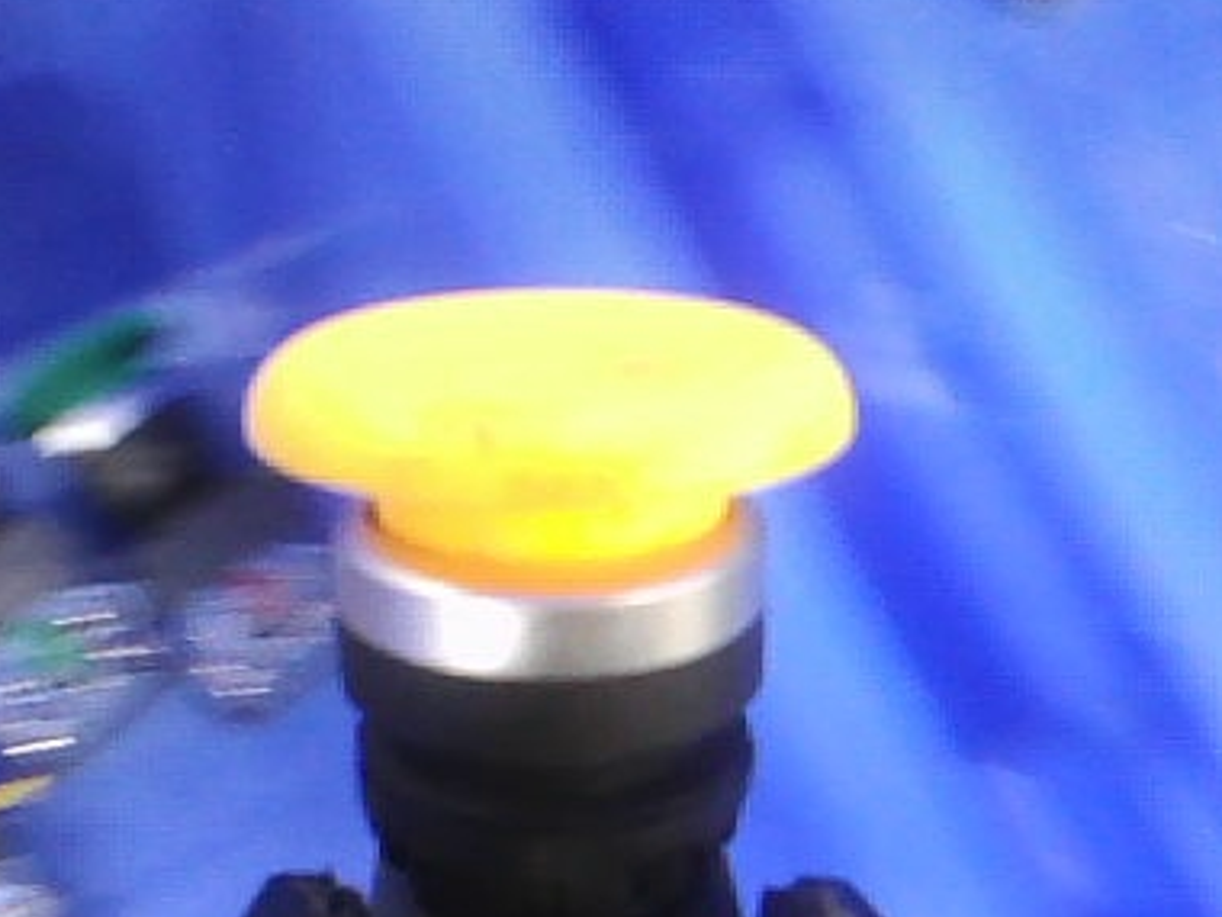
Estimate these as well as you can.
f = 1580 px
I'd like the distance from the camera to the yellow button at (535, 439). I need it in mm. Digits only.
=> 98
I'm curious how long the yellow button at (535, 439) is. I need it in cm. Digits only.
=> 4.1
